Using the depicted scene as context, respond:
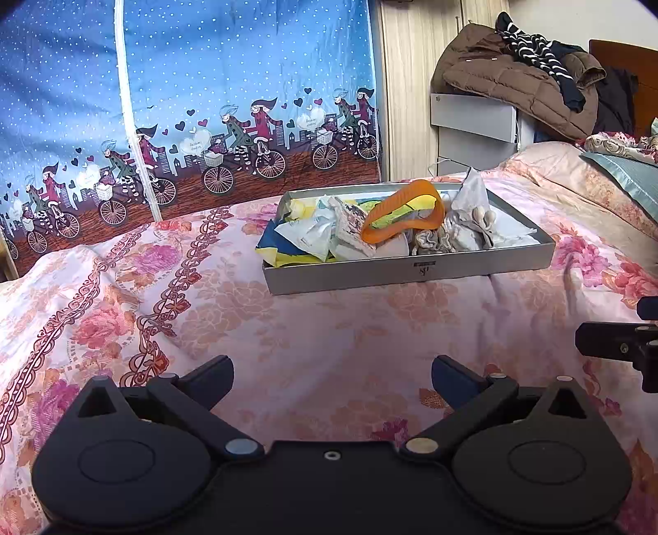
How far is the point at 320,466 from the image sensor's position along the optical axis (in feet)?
0.179

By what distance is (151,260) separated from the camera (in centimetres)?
40.8

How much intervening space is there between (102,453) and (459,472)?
0.255 ft

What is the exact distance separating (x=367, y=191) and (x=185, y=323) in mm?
386

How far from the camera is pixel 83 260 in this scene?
41.3 centimetres

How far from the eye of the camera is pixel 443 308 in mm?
282

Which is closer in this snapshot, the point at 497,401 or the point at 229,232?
the point at 497,401

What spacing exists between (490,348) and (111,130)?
105.3 centimetres

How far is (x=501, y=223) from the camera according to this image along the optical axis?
340mm

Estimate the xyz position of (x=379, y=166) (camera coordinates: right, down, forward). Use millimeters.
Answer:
(181, -452, 1138)

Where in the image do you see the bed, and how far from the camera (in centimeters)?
(329,329), 27.0 centimeters

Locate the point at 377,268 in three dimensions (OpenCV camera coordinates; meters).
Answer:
(0.045, -0.014, 0.313)

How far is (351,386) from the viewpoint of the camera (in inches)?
8.48

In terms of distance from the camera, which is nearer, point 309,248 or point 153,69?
point 309,248

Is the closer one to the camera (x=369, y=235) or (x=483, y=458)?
(x=483, y=458)

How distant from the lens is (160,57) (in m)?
0.624

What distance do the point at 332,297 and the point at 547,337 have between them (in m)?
0.219

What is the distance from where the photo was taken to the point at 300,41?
777 millimetres
